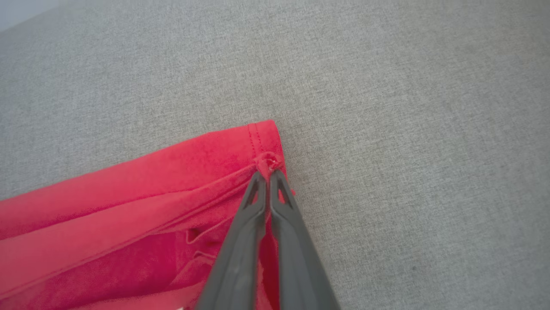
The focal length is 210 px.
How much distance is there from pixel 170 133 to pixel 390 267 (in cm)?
16.9

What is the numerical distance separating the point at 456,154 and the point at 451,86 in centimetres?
5.1

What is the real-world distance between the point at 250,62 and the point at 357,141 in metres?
0.099

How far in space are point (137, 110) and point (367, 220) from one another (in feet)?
0.593

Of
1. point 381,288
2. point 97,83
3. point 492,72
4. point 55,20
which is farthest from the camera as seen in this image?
point 55,20

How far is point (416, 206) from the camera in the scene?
12.8cm

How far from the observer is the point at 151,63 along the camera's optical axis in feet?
0.558

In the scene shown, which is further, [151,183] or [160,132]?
[160,132]

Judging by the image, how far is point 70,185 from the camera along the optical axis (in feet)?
0.444

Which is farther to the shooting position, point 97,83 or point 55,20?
point 55,20

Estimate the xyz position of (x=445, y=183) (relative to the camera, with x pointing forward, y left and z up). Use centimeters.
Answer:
(13.0, -10.7, -0.8)

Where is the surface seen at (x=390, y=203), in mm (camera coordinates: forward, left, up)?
(130, -71, -20)

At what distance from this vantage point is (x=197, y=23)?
0.584 ft

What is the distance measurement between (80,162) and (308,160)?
6.63 inches

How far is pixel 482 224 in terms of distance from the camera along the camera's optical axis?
0.124 m

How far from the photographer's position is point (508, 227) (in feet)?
0.401

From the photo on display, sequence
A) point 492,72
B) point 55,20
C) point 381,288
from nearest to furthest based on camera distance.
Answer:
1. point 381,288
2. point 492,72
3. point 55,20

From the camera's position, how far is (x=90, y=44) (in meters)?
0.188

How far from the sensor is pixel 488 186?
0.128 m

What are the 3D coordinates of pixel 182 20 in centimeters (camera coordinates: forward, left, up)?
(18.2, 8.1, 13.2)

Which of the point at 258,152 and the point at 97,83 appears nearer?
the point at 258,152

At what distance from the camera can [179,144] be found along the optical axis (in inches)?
5.43
